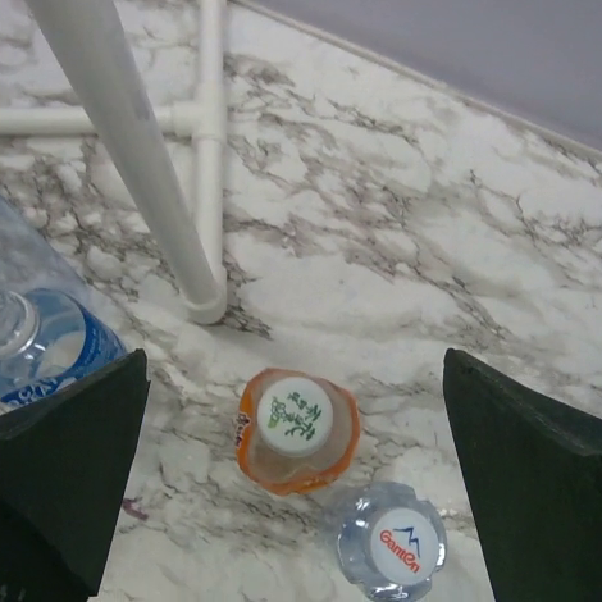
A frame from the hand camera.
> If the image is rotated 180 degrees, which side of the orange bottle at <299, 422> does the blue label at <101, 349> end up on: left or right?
right
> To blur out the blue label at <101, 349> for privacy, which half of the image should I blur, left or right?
left
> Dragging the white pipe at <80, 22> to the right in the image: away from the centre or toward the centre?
toward the centre
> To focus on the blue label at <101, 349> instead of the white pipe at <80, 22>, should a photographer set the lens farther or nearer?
farther
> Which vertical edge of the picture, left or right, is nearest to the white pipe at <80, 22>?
left
